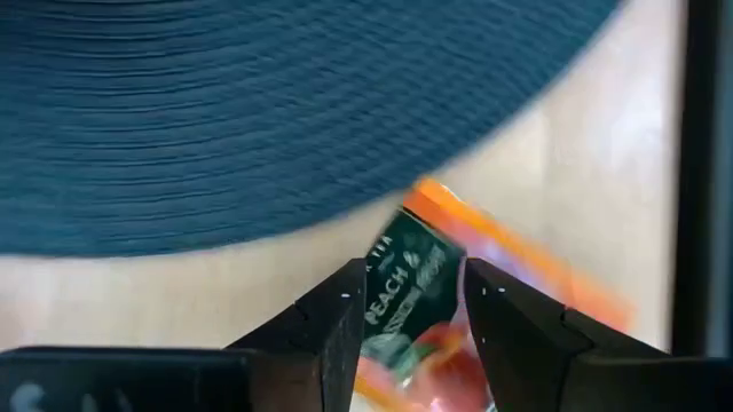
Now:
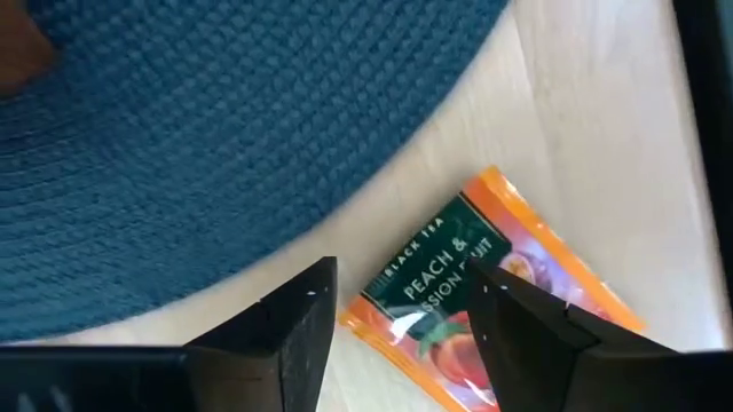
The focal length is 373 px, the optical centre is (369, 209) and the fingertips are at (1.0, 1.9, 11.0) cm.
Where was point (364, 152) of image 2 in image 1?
[376, 174]
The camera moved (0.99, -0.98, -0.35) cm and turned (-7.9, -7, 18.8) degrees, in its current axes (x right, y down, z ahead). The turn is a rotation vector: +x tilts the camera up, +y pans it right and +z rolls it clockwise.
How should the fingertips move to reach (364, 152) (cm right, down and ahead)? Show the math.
In image 1: (376, 174)
Lens distortion: small
With the camera's turn undone = (376, 174) rotated by (7.9, 7, -18.8) degrees = (401, 114)
Shift in y = 114 - 152 = -38 px
Pixels from centre = 114 - 209 = -95 px
Depth = (focal length * move down - pixels from centre * move ahead) / shift = (373 * (-0.98) - (-95) * (-0.35)) / (-38) = (-365.54 - 33.25) / (-38) = -398.79 / (-38) = 10.5 cm
Right of the camera = (x - centre x) * depth / focal length = (364 - 369) * 10.5 / 373 = -0.1 cm
Down from the camera = (y - centre y) * depth / focal length = (152 - 209) * 10.5 / 373 = -1.6 cm
From the fingertips = (right, down, depth) - fingertips = (-0.1, -1.6, 10.5) - (1.0, 1.9, 11.0) = (-1.1, -3.5, -0.5) cm
Between the fingers? no
